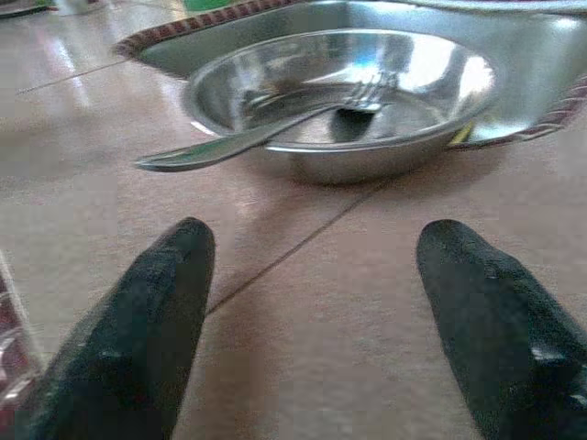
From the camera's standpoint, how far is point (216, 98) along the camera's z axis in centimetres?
18.9

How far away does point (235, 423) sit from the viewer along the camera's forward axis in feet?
0.277

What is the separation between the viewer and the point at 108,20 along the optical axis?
0.506 m

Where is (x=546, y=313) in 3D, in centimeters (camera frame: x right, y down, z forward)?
(4.2, 1.7, 6.1)

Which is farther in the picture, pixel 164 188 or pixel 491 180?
pixel 164 188

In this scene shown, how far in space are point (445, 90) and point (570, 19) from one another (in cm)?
26.7

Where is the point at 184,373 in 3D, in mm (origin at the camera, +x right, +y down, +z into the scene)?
(-22, 33, 76)

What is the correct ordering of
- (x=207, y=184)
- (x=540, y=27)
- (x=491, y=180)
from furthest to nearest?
(x=540, y=27) → (x=207, y=184) → (x=491, y=180)

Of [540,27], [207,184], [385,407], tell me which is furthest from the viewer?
[540,27]

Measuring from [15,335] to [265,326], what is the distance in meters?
0.079

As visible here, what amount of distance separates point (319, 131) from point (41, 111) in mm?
208

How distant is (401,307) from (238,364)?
1.84 inches

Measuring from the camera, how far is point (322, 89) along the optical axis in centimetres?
22.2

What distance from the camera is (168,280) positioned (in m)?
0.069

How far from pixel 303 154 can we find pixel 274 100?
3.98 inches

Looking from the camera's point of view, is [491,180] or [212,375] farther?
[491,180]

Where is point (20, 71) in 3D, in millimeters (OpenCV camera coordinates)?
(-260, -138, 356)

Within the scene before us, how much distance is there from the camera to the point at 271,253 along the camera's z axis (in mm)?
126

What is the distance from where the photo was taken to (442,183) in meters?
0.144

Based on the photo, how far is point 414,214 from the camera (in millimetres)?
132

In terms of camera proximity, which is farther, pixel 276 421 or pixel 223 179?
pixel 223 179

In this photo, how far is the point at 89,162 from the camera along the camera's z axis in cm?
19.3

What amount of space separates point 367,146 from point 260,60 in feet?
0.402
